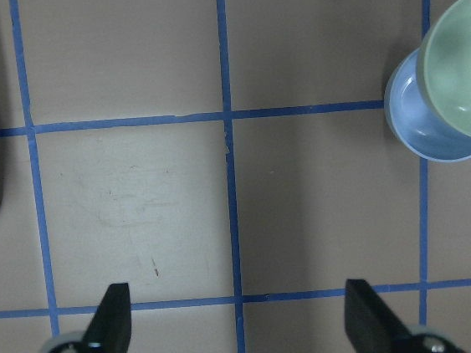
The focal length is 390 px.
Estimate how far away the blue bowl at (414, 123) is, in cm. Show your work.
Real size ≈ 11.5 cm
Edges: (394, 72), (448, 161)
Size in pixels = √((448 − 394)² + (161 − 72)²) = 104 px
Distance from the camera = focal length × real size ÷ size in pixels = 390 × 11.5 ÷ 104 = 43.1 cm
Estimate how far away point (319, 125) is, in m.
0.470
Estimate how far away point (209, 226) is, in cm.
48.8
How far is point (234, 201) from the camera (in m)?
0.484
